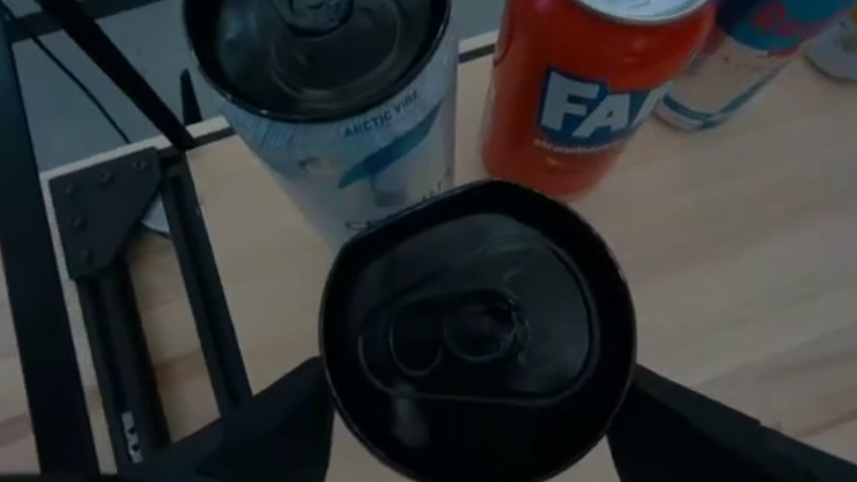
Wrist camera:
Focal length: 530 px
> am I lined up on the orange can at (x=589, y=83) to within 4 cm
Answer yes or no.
No
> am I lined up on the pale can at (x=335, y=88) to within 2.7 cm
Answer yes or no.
No
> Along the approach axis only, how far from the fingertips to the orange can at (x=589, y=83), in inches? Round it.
~3 in
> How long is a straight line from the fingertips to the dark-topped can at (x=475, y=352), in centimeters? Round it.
~2 cm
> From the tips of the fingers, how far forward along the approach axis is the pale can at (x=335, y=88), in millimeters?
~15 mm
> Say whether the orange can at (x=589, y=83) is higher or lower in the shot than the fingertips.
Higher
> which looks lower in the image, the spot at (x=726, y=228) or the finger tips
The finger tips
